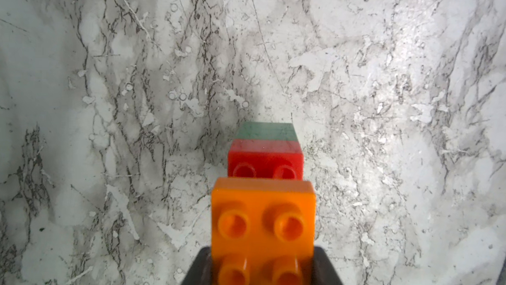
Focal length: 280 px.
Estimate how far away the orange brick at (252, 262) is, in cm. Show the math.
True size ≈ 2.8 cm
Endpoints: (213, 262), (310, 263)
Size in the image = √((310 - 213)² + (263 - 262)²) = 97 px
Depth = focal length × true size / size in the image = 280 × 2.8 / 97 = 8.1 cm
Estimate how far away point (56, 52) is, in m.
0.184
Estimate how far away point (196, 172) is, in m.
0.200
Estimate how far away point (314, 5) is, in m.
0.184
